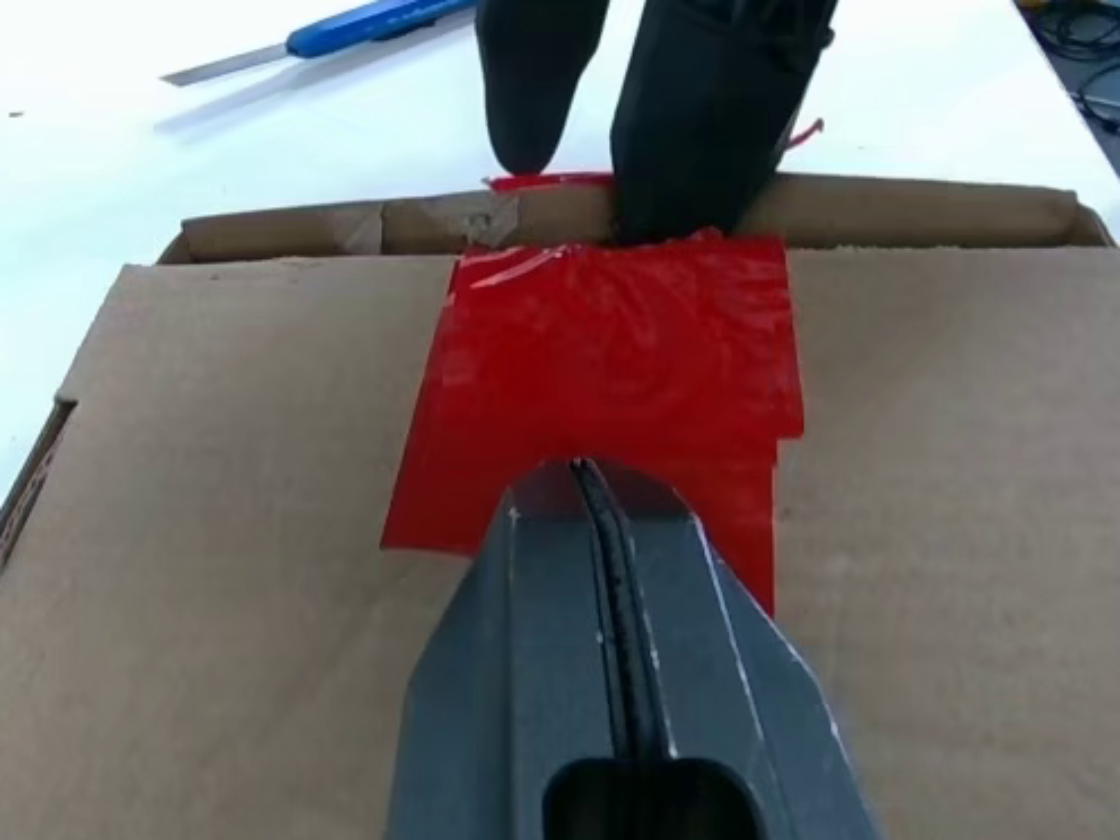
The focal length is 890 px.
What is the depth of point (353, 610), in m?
0.103
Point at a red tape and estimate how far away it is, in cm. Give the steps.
Position in the image: (606, 378)
Edge pixels: (426, 366), (802, 430)
Apparent size = √((802 - 426)² + (430 - 366)²) = 381 px
True size ≈ 5.0 cm
Depth = focal length × true size / apparent size = 890 × 5.0 / 381 = 11.7 cm
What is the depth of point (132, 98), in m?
0.266
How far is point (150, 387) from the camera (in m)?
0.130
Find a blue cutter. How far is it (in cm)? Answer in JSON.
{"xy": [385, 21], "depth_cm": 26.5}
